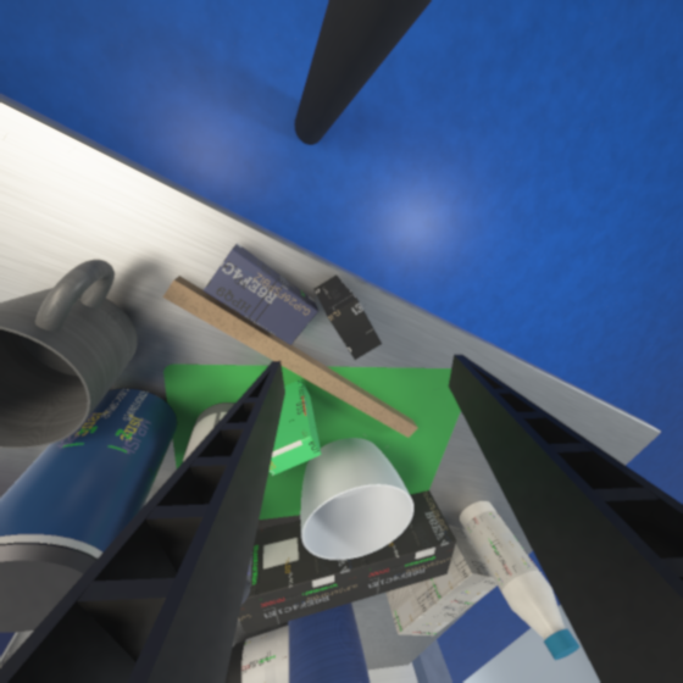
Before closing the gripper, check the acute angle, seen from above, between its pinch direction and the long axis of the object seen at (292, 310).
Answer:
43°
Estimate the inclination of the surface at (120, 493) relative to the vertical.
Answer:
0°
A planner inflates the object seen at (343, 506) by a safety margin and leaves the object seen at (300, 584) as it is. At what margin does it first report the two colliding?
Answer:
0.8 inches
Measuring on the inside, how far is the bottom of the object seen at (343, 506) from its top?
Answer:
2.3 inches
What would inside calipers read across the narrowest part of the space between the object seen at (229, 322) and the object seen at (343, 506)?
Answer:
1.1 inches
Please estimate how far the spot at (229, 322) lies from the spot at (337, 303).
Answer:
3.3 inches
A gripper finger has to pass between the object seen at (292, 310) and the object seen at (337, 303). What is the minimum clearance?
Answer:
0.2 inches
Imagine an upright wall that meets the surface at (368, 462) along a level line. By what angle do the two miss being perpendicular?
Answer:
83°
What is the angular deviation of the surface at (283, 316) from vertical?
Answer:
90°
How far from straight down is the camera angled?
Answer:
29°
